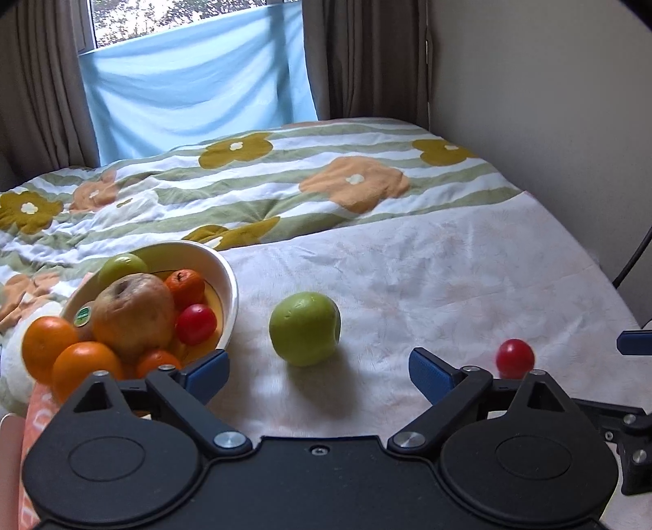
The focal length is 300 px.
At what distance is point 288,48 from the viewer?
1120 mm

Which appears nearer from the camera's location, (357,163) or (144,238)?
(144,238)

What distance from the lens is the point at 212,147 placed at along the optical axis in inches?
38.98

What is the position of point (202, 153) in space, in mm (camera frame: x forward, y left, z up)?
(963, 420, 469)

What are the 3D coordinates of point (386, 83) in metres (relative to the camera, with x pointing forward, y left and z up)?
(1.184, -0.315, 0.945)

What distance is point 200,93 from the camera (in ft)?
3.80

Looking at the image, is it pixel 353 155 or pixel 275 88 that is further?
pixel 275 88

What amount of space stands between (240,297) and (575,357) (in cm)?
31.7

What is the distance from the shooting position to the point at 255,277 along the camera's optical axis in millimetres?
286

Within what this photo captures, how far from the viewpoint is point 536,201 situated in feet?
1.16

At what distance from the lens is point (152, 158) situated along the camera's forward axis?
98.0 centimetres

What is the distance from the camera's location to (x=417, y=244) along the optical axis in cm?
30.8

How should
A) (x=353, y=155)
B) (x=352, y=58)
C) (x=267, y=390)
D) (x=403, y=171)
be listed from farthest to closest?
1. (x=352, y=58)
2. (x=353, y=155)
3. (x=403, y=171)
4. (x=267, y=390)

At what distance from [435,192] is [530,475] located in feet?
2.52

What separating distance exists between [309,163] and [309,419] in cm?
80.7

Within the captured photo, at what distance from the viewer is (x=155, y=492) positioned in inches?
1.60

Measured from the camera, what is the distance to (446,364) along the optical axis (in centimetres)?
11.4

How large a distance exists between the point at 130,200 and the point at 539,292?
40.97 inches

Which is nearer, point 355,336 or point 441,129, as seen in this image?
point 355,336

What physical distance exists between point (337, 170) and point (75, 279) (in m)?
0.79

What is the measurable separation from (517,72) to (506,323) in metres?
0.97

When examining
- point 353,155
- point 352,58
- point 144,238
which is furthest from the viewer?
point 352,58

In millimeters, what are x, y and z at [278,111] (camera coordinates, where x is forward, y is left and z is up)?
(1336, 208, 863)
